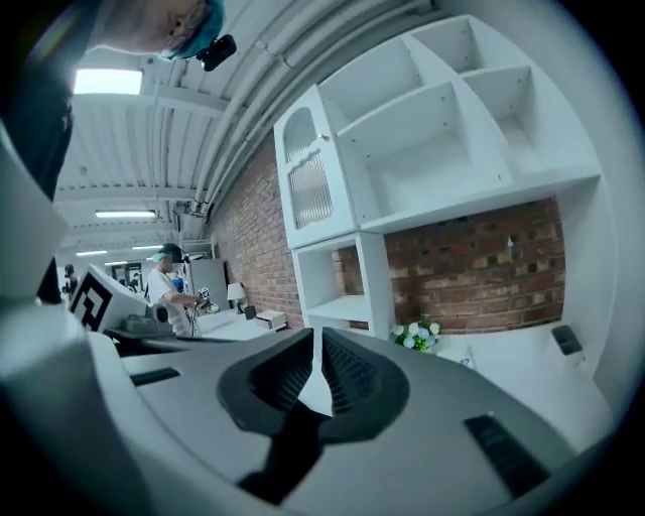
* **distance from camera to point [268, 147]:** 126 centimeters.
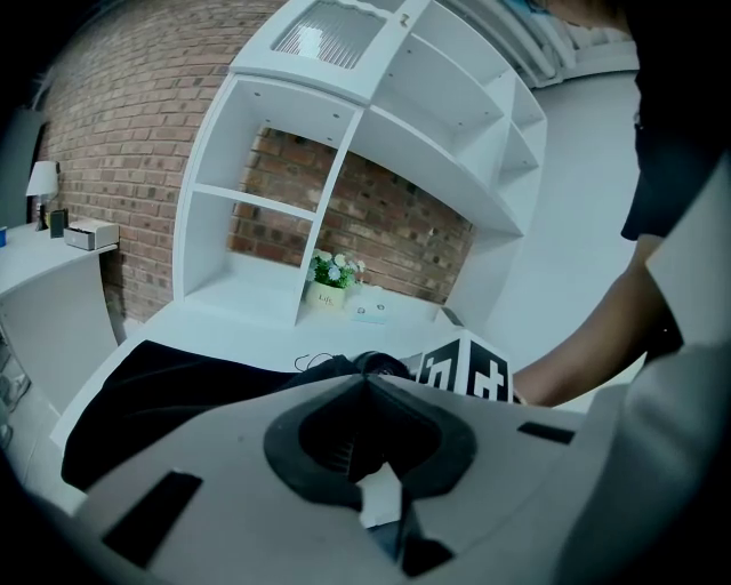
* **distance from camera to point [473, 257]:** 75 centimeters.
